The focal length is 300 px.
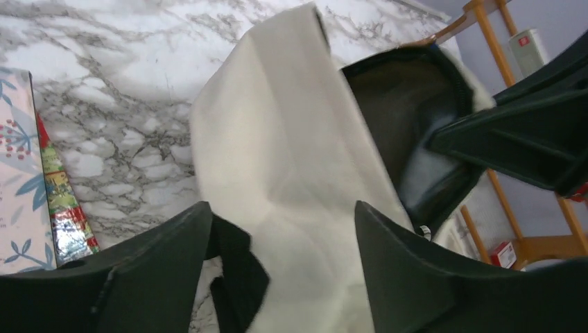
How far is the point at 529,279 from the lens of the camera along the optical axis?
0.040m

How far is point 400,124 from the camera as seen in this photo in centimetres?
20.8

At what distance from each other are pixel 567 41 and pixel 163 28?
0.799m

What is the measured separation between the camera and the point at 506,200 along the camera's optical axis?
0.661m

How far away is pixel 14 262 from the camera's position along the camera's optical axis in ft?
0.634

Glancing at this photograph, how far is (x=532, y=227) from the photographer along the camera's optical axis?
2.084 feet

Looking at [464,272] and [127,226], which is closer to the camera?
[464,272]

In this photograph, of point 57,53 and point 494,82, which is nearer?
point 57,53

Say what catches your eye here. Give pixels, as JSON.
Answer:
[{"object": "cream side panel", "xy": [291, 180]}, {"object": "black strap", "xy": [236, 274]}]

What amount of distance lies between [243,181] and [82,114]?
0.187m

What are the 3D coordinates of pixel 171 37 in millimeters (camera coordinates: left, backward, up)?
(142, -338, 150)

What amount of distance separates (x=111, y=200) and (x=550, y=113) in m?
0.335

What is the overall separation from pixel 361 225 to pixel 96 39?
0.318 meters

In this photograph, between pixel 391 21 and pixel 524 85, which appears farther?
pixel 391 21

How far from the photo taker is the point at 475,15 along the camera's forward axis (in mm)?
481

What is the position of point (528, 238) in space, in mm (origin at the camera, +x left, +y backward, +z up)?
(-495, -636, -146)

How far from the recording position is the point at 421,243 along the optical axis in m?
0.092

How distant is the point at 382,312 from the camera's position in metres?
0.094
